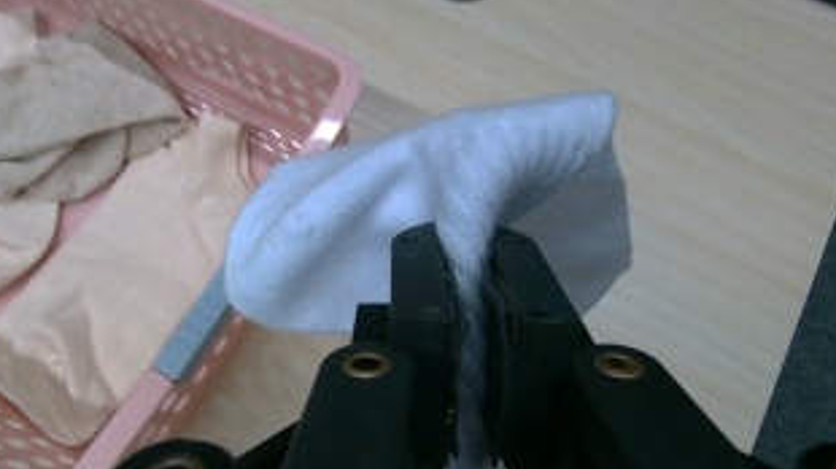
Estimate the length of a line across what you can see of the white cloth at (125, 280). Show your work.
Real span ≈ 16.6 cm
Edge pixels: (20, 407), (243, 140)
Span in the image = √((243 - 20)² + (407 - 140)²) = 348 px
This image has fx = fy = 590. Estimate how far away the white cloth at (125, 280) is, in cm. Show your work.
Distance from the camera = focal length × real span / span in the image = 590 × 16.6 / 348 = 28.1 cm
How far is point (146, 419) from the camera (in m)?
0.200
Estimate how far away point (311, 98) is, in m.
0.283
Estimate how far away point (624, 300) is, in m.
0.293
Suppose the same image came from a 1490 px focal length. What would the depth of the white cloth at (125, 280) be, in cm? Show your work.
Distance from the camera = focal length × real span / span in the image = 1490 × 16.6 / 348 = 71.1 cm
